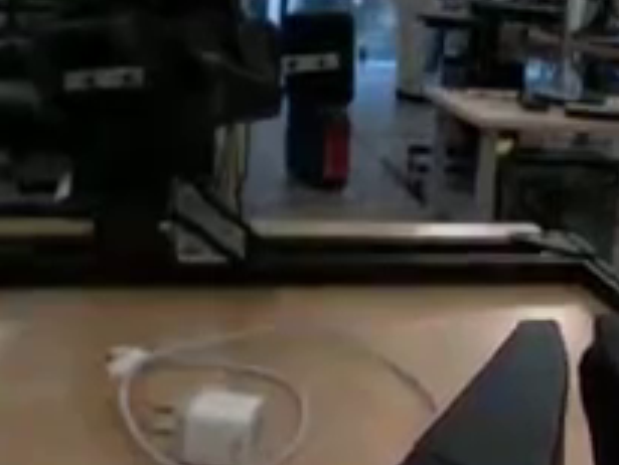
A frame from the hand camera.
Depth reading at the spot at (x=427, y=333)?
69.4 cm.
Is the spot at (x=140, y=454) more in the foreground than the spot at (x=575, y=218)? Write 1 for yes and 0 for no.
1
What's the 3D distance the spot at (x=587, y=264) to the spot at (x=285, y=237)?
25.7 cm.
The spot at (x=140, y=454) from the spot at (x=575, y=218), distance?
294.8 cm.
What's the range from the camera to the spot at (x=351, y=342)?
67.1 cm.
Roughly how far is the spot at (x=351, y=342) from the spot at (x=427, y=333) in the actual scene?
5.9 cm.
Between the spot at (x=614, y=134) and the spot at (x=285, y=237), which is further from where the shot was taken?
The spot at (x=614, y=134).
